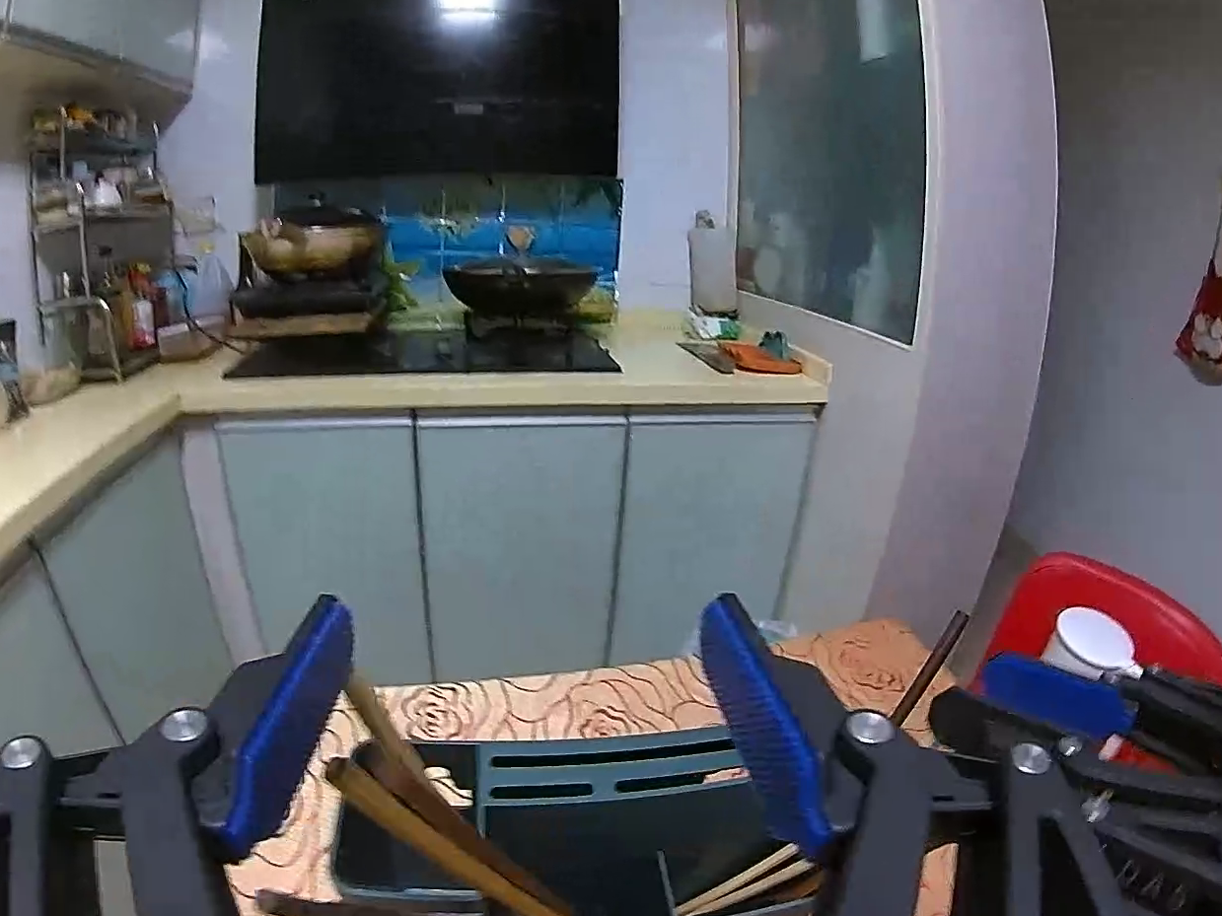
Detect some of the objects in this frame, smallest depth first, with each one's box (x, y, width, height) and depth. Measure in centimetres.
metal spice rack: [27, 106, 148, 276]; 84.9 cm
black wok: [443, 257, 154, 60]; 109.7 cm
orange cloth: [718, 341, 85, 34]; 113.1 cm
black gas stove: [225, 317, 395, 62]; 123.1 cm

